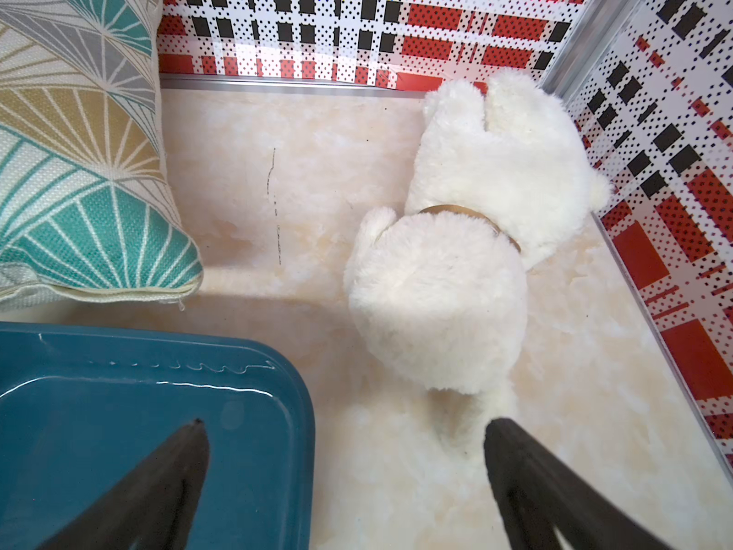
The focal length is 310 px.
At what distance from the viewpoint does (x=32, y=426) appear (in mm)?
193

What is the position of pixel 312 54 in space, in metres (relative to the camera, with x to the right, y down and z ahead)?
(-0.081, -0.300, 0.439)

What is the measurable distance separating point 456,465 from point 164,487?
0.213 m

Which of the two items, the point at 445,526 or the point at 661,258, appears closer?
the point at 445,526

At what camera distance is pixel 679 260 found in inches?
14.08

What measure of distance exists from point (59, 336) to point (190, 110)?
294 mm

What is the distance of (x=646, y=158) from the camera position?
1.268 ft

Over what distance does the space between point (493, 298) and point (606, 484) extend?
0.583 ft

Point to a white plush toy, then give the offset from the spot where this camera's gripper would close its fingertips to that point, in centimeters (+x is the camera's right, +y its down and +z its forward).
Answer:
(447,285), offset (5.3, -4.4, 8.5)

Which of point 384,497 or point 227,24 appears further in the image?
point 227,24

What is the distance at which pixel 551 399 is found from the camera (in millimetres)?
267

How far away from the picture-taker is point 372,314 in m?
0.184

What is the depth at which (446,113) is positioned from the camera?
248mm

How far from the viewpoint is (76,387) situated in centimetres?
20.8

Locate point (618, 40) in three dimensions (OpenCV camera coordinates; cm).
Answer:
(32.1, -28.1, 41.7)

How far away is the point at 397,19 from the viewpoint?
1.347 feet

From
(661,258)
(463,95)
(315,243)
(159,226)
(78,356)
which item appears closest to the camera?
(159,226)

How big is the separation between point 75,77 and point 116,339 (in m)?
0.157
